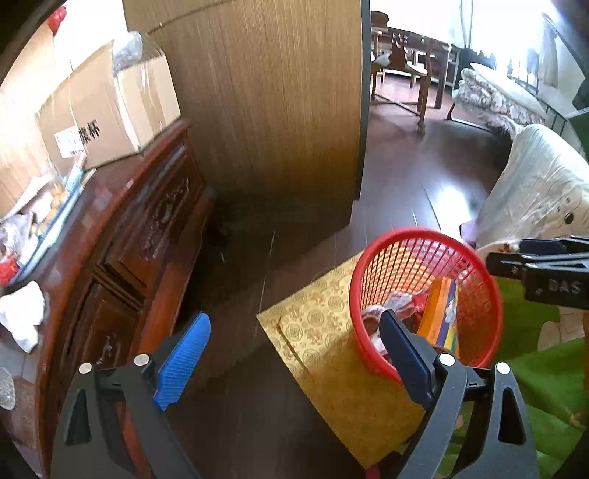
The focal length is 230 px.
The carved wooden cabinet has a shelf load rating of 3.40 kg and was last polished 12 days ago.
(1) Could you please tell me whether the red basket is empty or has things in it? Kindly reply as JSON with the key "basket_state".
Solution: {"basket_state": "has things in it"}
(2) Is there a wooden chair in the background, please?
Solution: Yes, there is a wooden chair in the background.
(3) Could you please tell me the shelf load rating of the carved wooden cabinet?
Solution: The carved wooden cabinet has a shelf load rating of 3.40 kg.
(4) Quick sanity check: the dark carved wooden cabinet seen at <122, 250> more than 20 centimeters out from the camera? Yes or no?
Solution: Yes.
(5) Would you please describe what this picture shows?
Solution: The picture shows a room with a dark wooden floor, a carved wooden cabinet with a cardboard box on top, a red plastic basket on a gold patterned surface, green fabric at the right, and black gripper parts along the edges.
(6) What's the depth of the wood-panel partition seen at <276, 110> in this frame (cm)?
Solution: 46.0
